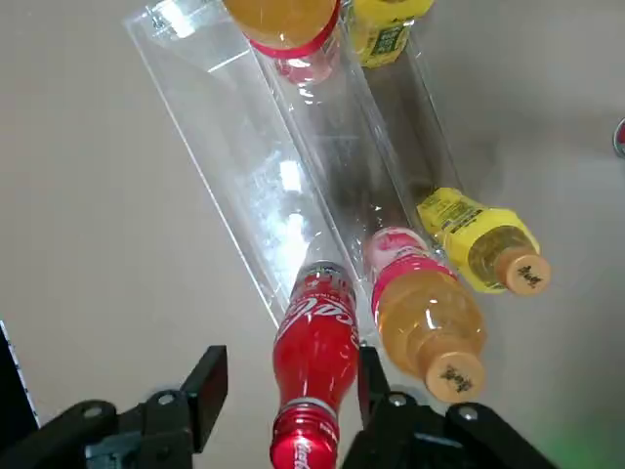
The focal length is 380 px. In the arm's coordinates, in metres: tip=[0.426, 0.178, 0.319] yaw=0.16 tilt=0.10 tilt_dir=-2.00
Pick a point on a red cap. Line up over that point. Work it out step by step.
Red cap: pixel (305, 448)
Spot straight below the gripper: (316, 271)
Gap right in the image ~ 0.006 m (measured parallel to the ground, though from here the point appears left of the landing spot)
Gap up in the image ~ -0.027 m
Image right, in the arm's axes = (cos(yaw), sin(yaw)) = (cos(0.16), sin(0.16)) = (0.987, 0.159)
Image up, in the arm's axes = (-sin(yaw), cos(yaw)) = (-0.159, 0.987)
Move = gap right * image right + gap up * image up = 0.006 * (0.987, 0.159) + (-0.027) * (-0.159, 0.987) = (0.010, -0.026) m
Target = tip + move = (0.426, 0.178) + (0.010, -0.026) = (0.436, 0.152) m
Distance to move = sqrt(0.010**2 + (-0.026)**2) = 0.028 m
Lined up before moving (within 0.02 m)? 0.028 >= 0.02, so no
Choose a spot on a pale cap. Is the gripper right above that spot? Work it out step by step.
Pale cap: pixel (454, 375)
Spot straight below the gripper: (316, 271)
Gap right in the image ~ 0.075 m
Gap up in the image ~ -0.021 m
Image right, in the arm's axes = (cos(yaw), sin(yaw)) = (cos(0.16), sin(0.16)) = (0.987, 0.159)
Image up, in the arm's axes = (-sin(yaw), cos(yaw)) = (-0.159, 0.987)
Move = gap right * image right + gap up * image up = 0.075 * (0.987, 0.159) + (-0.021) * (-0.159, 0.987) = (0.077, -0.009) m
Target = tip + move = (0.426, 0.178) + (0.077, -0.009) = (0.503, 0.169) m
Distance to move = sqrt(0.077**2 + (-0.009)**2) = 0.078 m
Lined up (within 0.02 m)? 0.078 >= 0.02, so no
